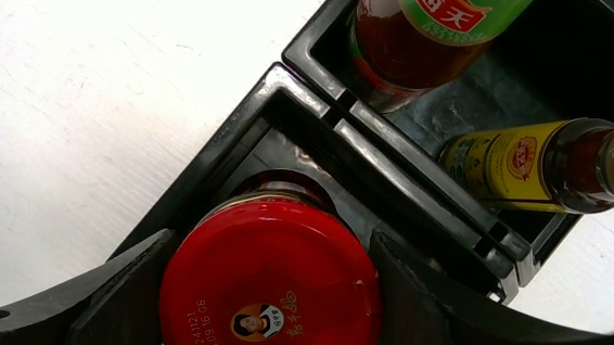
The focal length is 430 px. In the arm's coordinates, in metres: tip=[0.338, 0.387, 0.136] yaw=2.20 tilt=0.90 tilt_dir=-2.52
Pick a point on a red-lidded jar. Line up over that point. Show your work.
Red-lidded jar: at (270, 316)
Spot straight below the gripper: (274, 241)
Error right in the picture ≈ 0.001 m
Error up in the picture ≈ -0.017 m
Picture right, in the arm's axes = (cos(yaw), sin(yaw)) = (cos(2.20), sin(2.20)) = (-0.589, 0.808)
Picture up, in the arm's axes = (-sin(yaw), cos(yaw)) = (-0.808, -0.589)
Move = error right × picture right + error up × picture up = 0.001 × (-0.589, 0.808) + (-0.017) × (-0.808, -0.589) = (0.013, 0.011) m
Goal = tip + move = (0.338, 0.387) + (0.013, 0.011) = (0.351, 0.398) m
Length of the move = √(0.013² + 0.011²) = 0.017 m
Lined up before the move (within 0.02 m)? 0.017 < 0.02, so yes
